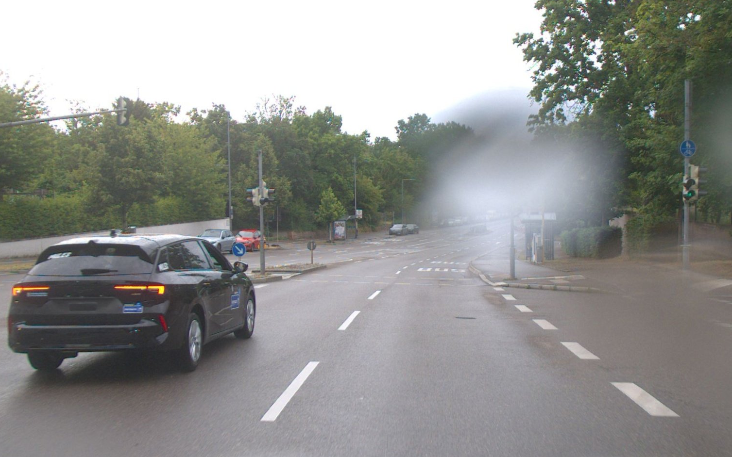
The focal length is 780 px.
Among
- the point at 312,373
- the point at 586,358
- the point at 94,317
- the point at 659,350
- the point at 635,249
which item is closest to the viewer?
the point at 94,317

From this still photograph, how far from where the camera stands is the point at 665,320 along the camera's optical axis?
44.8ft

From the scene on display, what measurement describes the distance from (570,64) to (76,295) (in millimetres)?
34339

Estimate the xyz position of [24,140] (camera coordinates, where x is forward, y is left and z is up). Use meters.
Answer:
(42.06, 17.78, 4.35)

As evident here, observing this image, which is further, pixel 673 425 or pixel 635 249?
pixel 635 249

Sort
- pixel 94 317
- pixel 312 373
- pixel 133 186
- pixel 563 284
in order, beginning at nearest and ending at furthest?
pixel 94 317 → pixel 312 373 → pixel 563 284 → pixel 133 186

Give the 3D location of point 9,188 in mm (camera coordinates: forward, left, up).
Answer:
(44816, 19730, 2118)

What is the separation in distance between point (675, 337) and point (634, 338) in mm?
685

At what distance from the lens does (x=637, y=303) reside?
1700 cm

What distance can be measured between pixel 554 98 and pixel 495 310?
24526 millimetres

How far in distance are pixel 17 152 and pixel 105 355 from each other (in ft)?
128

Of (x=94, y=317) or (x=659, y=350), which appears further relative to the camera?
(x=659, y=350)

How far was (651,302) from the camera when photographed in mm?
17461

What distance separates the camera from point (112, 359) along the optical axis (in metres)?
6.92

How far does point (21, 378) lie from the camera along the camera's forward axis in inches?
296

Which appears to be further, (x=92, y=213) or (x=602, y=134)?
(x=92, y=213)

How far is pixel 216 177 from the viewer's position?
6645 cm

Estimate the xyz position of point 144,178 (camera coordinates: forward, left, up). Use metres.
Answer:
(41.98, 11.59, 2.50)

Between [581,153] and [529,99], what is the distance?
3.52 metres

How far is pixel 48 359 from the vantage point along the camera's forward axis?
6830 mm

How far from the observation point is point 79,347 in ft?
22.6

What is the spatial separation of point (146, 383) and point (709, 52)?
19483 millimetres

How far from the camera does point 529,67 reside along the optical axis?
124 ft
